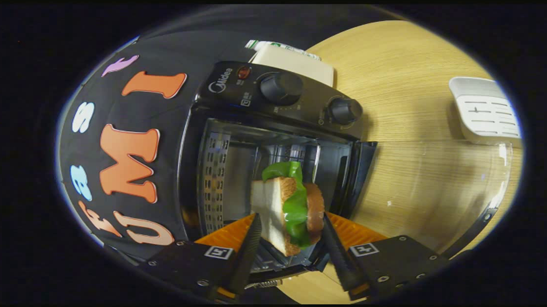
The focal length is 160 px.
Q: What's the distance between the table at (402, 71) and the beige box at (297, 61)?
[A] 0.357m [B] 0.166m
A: [B] 0.166m
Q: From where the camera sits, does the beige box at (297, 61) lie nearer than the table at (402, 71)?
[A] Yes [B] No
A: [B] No
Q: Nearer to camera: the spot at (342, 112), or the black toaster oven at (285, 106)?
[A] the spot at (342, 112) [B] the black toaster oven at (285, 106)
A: [B] the black toaster oven at (285, 106)
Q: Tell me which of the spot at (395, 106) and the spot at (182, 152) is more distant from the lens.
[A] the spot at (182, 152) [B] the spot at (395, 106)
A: [B] the spot at (395, 106)
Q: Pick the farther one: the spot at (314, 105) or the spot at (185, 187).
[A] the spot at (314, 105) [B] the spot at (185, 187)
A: [A] the spot at (314, 105)
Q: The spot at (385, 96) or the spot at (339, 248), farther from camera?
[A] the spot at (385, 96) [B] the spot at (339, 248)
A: [A] the spot at (385, 96)
